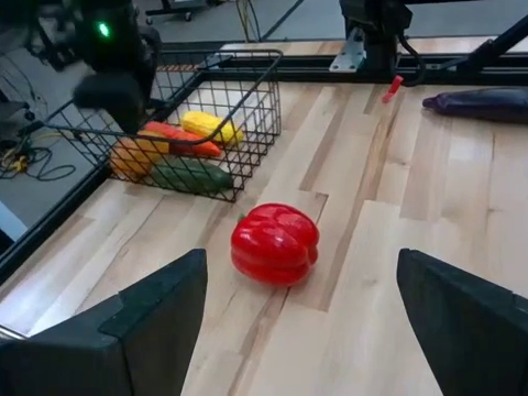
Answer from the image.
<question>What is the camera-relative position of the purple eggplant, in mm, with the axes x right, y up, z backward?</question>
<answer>(310, 128, -470)</answer>
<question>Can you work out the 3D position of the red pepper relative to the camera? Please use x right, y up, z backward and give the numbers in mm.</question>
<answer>(5, -31, -335)</answer>
